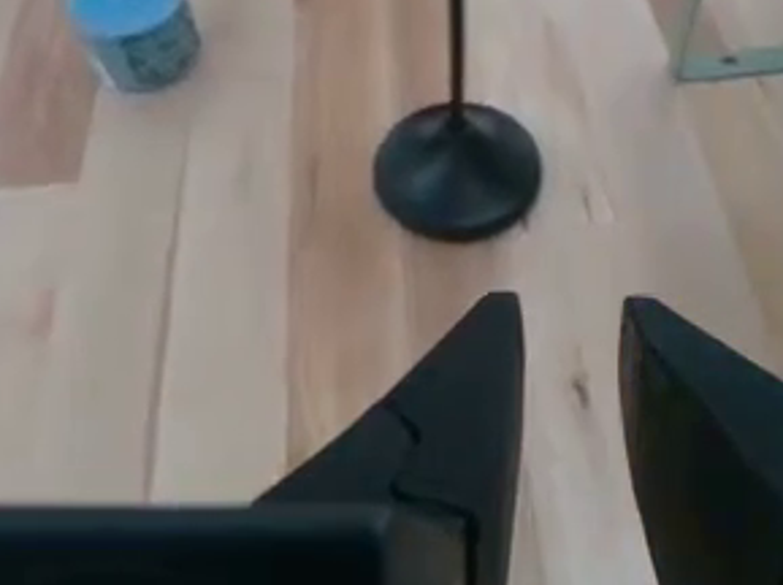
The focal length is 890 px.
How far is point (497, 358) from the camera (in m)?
0.085
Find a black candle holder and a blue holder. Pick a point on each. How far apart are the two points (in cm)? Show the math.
Black candle holder: pixel (453, 161), depth ≈ 35.0 cm
Blue holder: pixel (128, 9), depth ≈ 37.5 cm
Offset across the image ≈ 15.4 cm
Depth offset = 37.5 − 35.0 = 2.5 cm
Total distance = √(offset across the image² + depth offset²) = √(15.4² + 2.5²) = 15.6 cm
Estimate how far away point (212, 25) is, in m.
0.420
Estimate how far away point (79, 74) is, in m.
0.398
